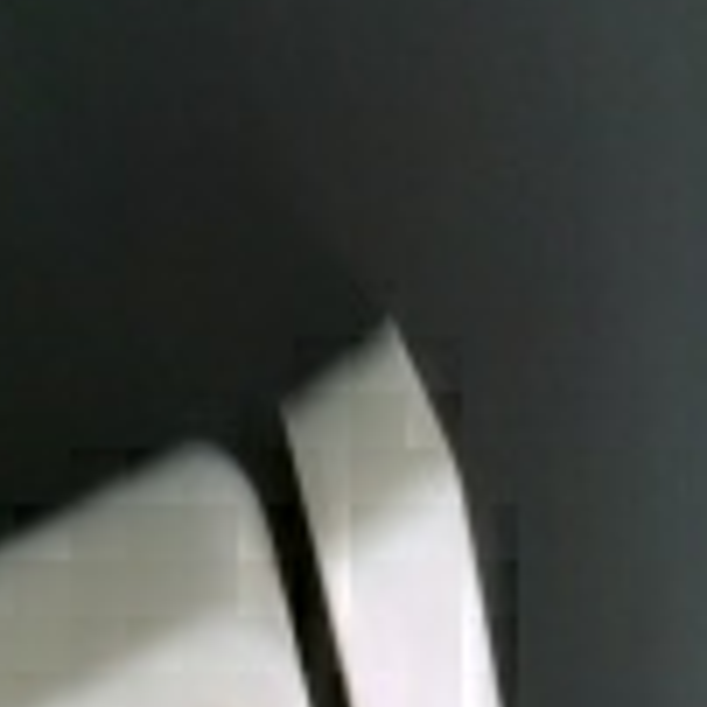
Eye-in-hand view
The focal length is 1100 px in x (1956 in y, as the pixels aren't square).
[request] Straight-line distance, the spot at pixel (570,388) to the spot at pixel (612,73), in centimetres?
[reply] 3.1
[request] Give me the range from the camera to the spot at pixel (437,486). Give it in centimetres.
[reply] 16.0
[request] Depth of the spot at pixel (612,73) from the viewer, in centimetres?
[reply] 17.9
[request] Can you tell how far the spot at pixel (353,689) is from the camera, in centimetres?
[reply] 16.0
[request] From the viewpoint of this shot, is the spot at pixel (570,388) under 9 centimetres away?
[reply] No
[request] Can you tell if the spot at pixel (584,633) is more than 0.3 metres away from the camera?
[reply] No
